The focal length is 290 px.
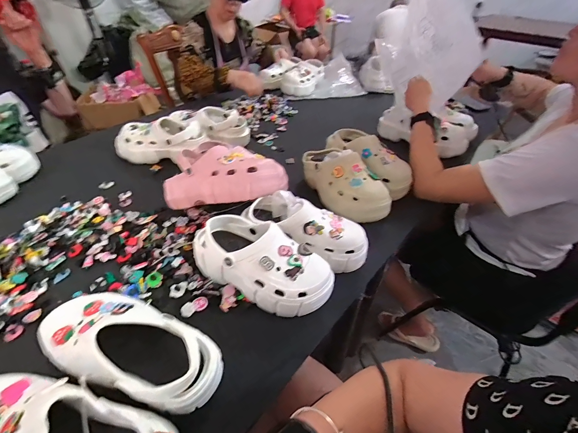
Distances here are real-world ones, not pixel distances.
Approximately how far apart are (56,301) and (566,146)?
40.56 inches

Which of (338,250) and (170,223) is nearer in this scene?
(338,250)

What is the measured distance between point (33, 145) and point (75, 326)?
0.950 metres

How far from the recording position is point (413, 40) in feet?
2.576

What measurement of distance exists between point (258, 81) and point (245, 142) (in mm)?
387

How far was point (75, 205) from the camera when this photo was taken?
2.223 ft

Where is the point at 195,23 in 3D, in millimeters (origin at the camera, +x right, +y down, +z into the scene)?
(-391, -807, 1194)

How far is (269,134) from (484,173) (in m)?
0.636

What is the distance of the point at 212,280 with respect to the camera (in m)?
0.512

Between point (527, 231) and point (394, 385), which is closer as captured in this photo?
point (394, 385)

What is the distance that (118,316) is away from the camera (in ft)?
1.215

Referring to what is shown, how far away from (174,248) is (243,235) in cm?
16.5

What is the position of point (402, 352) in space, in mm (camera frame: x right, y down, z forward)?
(480, 576, 1211)

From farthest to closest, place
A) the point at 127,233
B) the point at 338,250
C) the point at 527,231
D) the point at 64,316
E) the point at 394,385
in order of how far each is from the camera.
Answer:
1. the point at 527,231
2. the point at 127,233
3. the point at 338,250
4. the point at 64,316
5. the point at 394,385

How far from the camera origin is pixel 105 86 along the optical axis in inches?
88.38

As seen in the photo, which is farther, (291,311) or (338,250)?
(338,250)

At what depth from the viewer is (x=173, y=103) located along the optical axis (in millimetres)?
1502

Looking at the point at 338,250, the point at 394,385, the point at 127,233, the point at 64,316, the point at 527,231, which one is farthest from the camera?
the point at 527,231

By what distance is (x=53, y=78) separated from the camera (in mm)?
991

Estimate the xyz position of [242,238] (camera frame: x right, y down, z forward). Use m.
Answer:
(-0.087, 0.041, 0.531)

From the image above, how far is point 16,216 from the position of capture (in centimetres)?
69.5

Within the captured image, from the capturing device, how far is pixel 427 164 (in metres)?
0.706

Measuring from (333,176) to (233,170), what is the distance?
22.8cm
